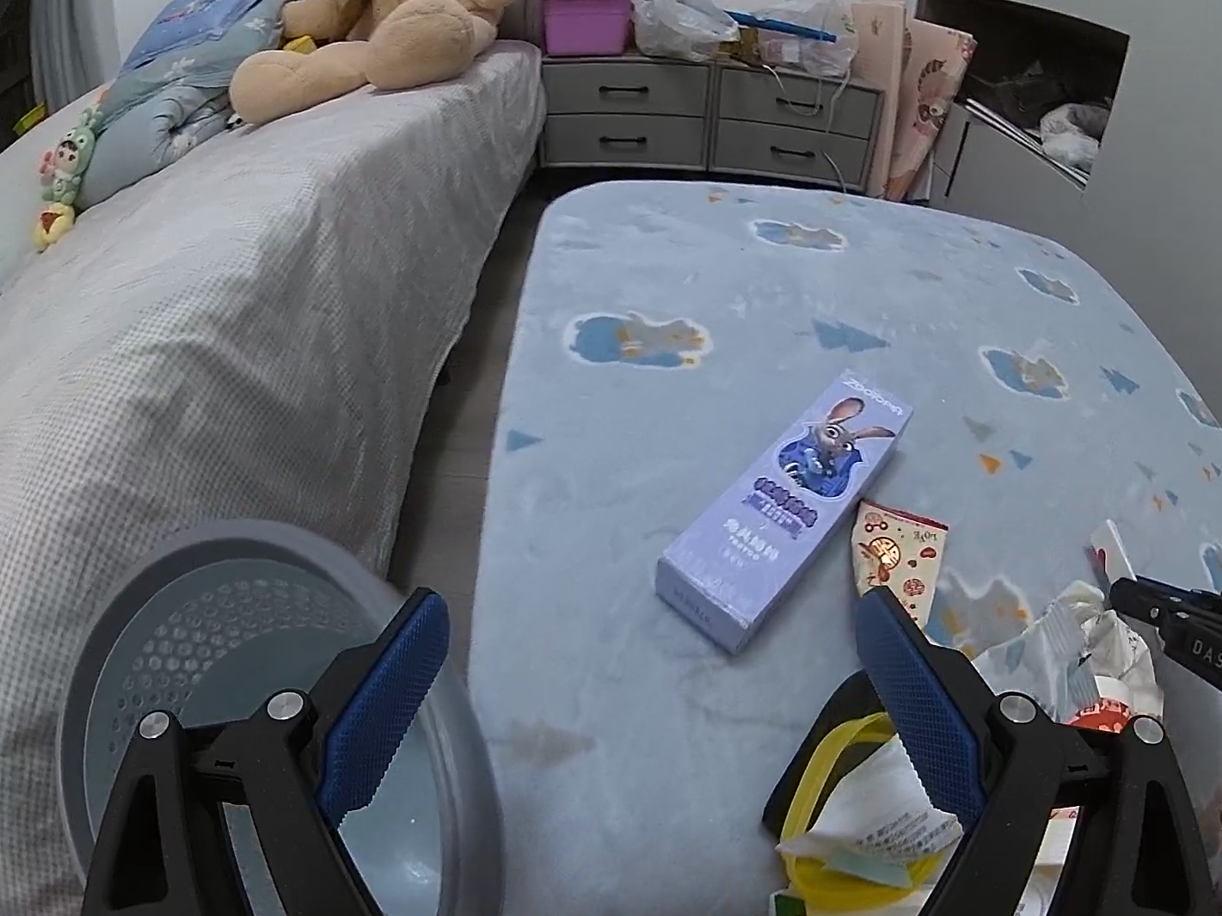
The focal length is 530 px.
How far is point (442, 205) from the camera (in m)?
0.69
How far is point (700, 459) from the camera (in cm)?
26.3
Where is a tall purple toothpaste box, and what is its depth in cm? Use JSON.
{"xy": [742, 552], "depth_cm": 19.5}
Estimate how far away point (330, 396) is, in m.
0.47
